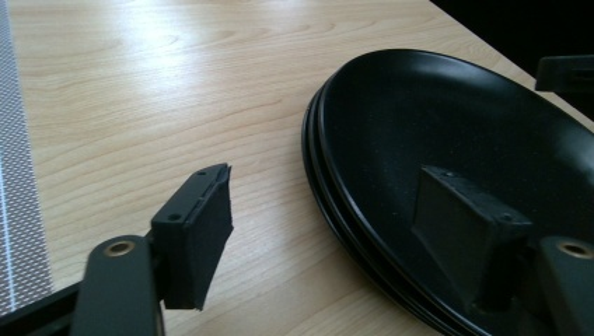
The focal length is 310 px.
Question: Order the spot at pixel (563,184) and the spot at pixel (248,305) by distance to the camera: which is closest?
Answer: spot at pixel (248,305)

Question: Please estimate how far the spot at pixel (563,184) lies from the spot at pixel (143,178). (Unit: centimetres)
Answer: 27.7

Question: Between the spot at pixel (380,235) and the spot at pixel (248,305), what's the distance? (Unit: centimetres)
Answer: 6.9

